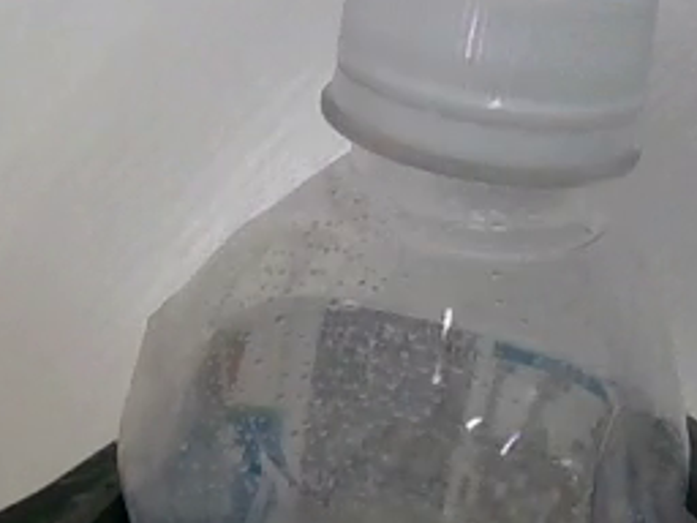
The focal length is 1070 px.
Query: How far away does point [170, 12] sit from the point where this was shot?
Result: 0.243 m
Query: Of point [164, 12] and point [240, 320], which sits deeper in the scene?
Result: point [164, 12]
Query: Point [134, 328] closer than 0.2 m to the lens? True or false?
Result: false
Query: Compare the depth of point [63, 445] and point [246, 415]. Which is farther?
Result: point [63, 445]
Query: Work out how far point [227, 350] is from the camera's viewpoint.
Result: 0.105 m
